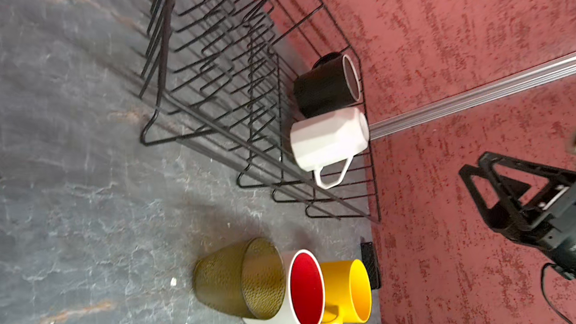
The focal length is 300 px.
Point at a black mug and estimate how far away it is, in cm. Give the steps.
Position in the image: (327, 89)
Endpoints: (294, 92), (357, 75)
Apparent size = sqrt((357 - 294)^2 + (92 - 75)^2) = 65 px
True size ≈ 12.1 cm
Depth = focal length * true size / apparent size = 300 * 12.1 / 65 = 55.8 cm
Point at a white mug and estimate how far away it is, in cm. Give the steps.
Position in the image: (327, 138)
Endpoints: (295, 160), (368, 138)
Apparent size = sqrt((368 - 295)^2 + (160 - 138)^2) = 76 px
True size ≈ 12.1 cm
Depth = focal length * true size / apparent size = 300 * 12.1 / 76 = 47.8 cm
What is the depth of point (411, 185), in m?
0.876
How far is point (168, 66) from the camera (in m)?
0.355
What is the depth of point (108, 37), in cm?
30.3
